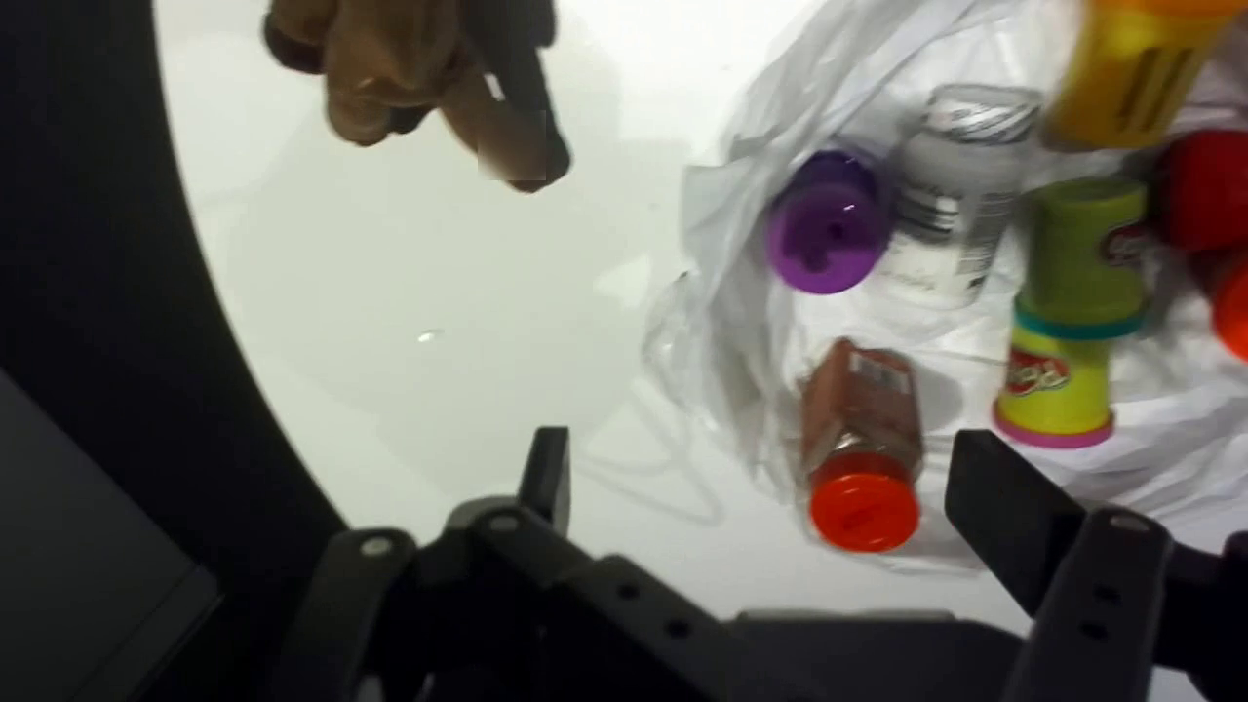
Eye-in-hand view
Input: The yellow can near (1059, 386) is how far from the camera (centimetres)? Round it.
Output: Close to 31 centimetres.
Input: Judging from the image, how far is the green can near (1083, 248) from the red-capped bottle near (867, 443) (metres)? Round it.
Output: Roughly 0.11 metres in a straight line.
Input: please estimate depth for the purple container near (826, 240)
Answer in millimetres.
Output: Looks like 287 millimetres.
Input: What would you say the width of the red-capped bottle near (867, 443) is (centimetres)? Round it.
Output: Maybe 5 centimetres.
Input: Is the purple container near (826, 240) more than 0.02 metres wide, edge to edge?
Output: Yes
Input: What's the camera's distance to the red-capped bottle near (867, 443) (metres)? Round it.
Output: The camera is 0.30 metres from the red-capped bottle near (867, 443).
